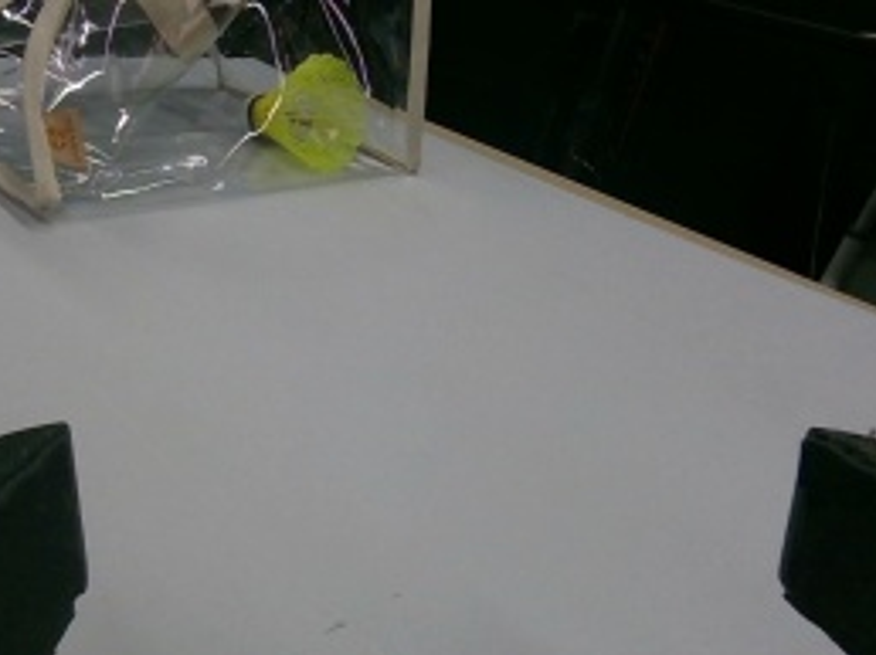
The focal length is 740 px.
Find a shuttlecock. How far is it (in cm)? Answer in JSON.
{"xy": [307, 113], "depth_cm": 45.7}
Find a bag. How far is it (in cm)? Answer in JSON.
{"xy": [103, 100], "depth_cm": 40.6}
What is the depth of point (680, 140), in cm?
163.3
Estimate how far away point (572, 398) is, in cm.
27.9
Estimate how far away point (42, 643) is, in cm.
8.0
